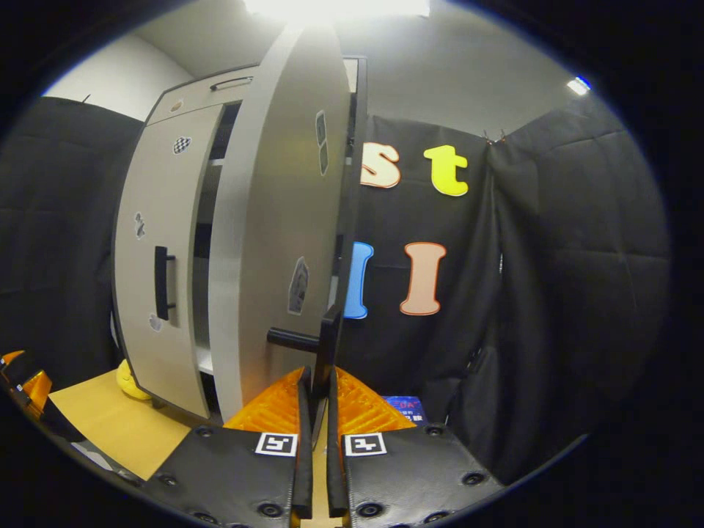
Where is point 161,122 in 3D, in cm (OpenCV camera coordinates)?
(-40.8, -37.5, 30.5)

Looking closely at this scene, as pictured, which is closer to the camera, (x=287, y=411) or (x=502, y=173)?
(x=287, y=411)

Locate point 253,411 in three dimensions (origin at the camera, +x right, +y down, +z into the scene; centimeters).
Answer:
(-4.1, 7.5, 8.0)

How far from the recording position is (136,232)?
319 mm

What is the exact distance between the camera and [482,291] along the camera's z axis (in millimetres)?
835

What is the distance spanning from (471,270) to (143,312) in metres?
1.051

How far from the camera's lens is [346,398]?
10.0 cm

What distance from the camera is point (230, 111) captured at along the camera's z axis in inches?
13.63

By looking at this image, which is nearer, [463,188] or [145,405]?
[145,405]

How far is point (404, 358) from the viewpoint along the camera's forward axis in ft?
2.981

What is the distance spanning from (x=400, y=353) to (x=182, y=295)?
842mm

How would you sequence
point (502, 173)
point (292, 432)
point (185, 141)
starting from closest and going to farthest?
point (292, 432) → point (185, 141) → point (502, 173)

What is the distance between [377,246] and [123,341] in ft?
2.923

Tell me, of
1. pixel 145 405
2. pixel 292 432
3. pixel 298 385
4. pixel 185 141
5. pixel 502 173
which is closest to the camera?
pixel 292 432

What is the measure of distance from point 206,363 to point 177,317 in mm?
142

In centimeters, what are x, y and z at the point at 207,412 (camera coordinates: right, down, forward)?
(-32.7, 40.6, 37.8)

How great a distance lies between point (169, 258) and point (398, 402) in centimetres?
79.7

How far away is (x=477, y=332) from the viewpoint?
2.725ft

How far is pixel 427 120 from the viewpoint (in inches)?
35.38

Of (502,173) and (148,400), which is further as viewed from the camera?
(502,173)

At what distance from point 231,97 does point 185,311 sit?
18.75 inches

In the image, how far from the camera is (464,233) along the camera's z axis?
876 millimetres

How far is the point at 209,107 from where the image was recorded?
0.305 metres
